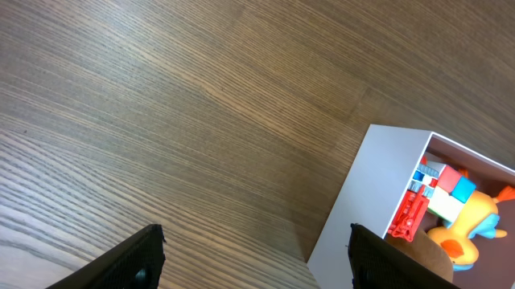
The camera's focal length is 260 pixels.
Could you work out how far sideways the hand must move to line up with the blue-and-orange duck toy? In inches, please. Answer in a sentence. The horizontal offset in the image from the tool tip to the blue-and-orange duck toy is 10.0 in to the right.
How far does the TCP still need to travel forward to reach the level of the cube at (465, 187)? In inches, please. Answer in a sentence. Looking down the gripper's axis, the fingertips are behind the cube at (465, 187) by 6.4 in.
which way to nudge the arm for the cube at (465, 187), left or right
Answer in a sentence. To grasp the cube at (465, 187), the jaws have to slide right.
What is the projected distance from the fingertips to the blue-and-orange duck toy along the approach direction? In inches, please. Answer in a sentence. Ignoring sideways offset, the blue-and-orange duck toy is ahead of the fingertips along the gripper's axis by 6.3 in.
